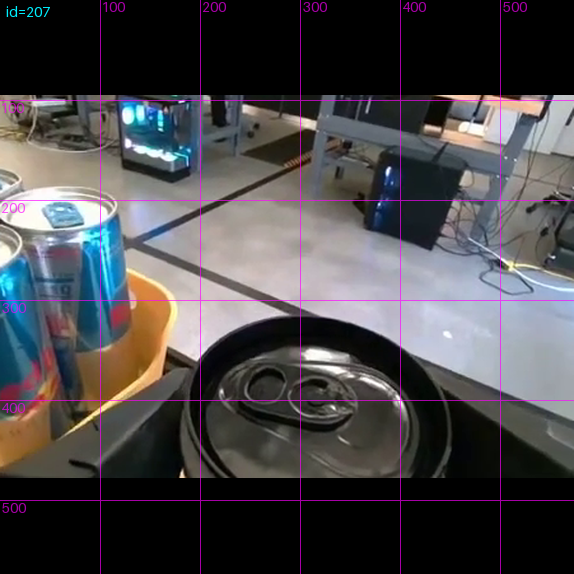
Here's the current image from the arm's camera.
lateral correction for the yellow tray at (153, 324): left
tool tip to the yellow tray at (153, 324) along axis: 13.1 centimetres
